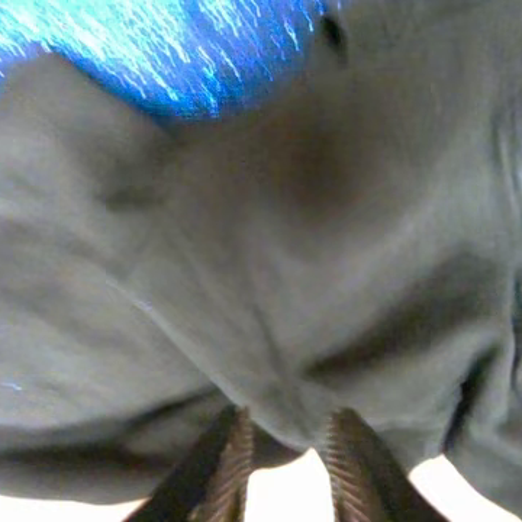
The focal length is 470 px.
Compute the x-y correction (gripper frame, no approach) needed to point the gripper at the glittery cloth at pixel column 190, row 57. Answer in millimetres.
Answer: 31 millimetres to the left, 68 millimetres up
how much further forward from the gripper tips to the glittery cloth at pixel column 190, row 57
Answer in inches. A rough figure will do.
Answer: 4 inches
